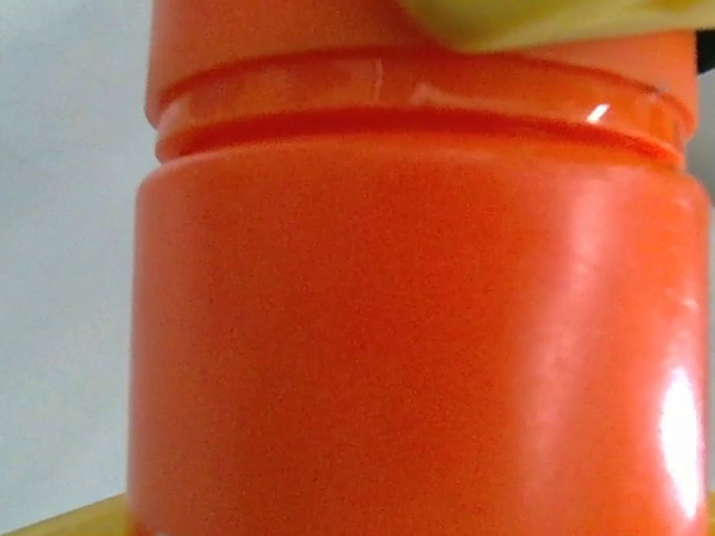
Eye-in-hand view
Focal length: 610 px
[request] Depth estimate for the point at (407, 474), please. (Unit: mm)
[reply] roughly 49 mm
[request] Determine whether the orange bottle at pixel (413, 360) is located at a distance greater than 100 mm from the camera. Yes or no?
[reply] no
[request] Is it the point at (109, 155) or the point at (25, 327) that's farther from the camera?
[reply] the point at (109, 155)
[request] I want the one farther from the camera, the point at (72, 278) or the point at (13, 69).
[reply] the point at (13, 69)
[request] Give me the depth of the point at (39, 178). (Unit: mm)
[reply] roughly 360 mm
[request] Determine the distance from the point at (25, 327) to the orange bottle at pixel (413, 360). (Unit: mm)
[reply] roughly 301 mm
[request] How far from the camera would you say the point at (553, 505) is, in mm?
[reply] roughly 50 mm
